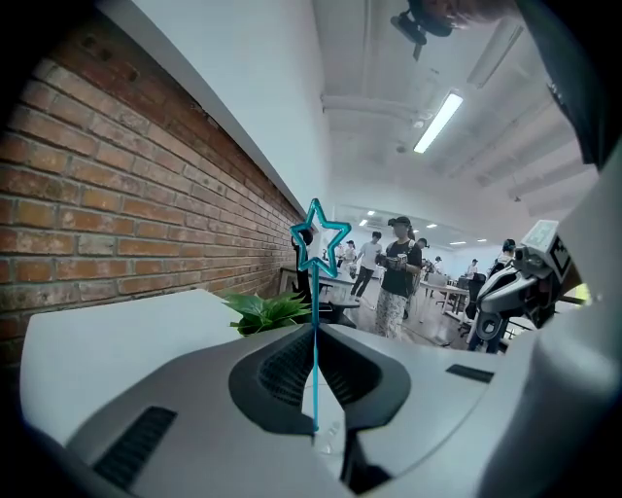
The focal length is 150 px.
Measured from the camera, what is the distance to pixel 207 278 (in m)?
0.619

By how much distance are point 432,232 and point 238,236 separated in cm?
467.6

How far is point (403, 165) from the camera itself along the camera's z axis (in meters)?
2.793

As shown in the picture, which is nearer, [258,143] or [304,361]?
[304,361]

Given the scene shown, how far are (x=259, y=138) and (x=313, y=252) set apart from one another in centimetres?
257.5

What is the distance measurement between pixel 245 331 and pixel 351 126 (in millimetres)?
2935

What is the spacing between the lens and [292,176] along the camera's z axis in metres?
1.089

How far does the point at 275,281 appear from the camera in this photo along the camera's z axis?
5.006ft

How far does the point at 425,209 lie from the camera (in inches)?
110.95

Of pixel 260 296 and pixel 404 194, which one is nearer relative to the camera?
pixel 260 296

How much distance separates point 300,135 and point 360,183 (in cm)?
226.7

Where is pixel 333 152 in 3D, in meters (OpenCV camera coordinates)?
(0.439, -2.113, 2.797)

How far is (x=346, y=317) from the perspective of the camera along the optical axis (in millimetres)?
1308

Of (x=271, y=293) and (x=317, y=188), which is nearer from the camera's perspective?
(x=271, y=293)

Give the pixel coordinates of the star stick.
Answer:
(316, 292)

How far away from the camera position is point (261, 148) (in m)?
0.628

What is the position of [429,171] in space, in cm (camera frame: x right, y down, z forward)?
(273.5, -186.7, 269.8)

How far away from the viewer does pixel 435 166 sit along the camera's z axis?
2503 millimetres
